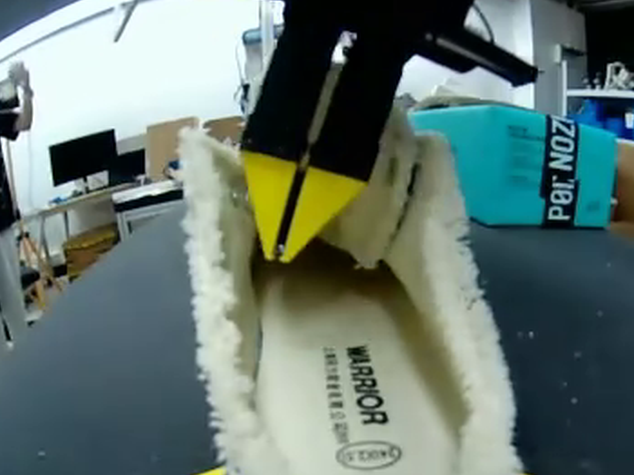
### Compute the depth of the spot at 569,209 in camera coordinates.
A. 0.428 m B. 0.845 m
A

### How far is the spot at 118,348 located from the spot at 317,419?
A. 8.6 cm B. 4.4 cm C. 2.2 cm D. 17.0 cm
D

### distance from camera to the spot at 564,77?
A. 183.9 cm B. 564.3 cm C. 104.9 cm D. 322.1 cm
D

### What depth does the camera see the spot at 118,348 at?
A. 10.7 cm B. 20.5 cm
B

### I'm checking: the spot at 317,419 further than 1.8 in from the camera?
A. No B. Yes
B

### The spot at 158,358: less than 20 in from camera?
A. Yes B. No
A

